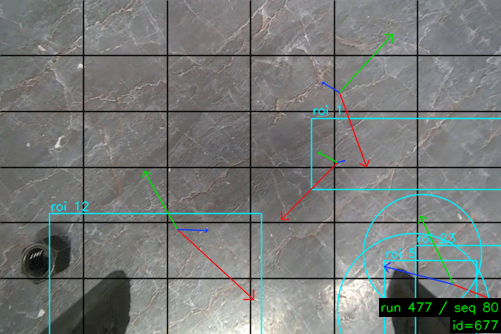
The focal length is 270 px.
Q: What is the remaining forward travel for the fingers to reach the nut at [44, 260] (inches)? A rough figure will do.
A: 2 inches
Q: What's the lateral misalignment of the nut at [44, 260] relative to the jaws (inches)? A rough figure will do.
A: 5 inches to the left
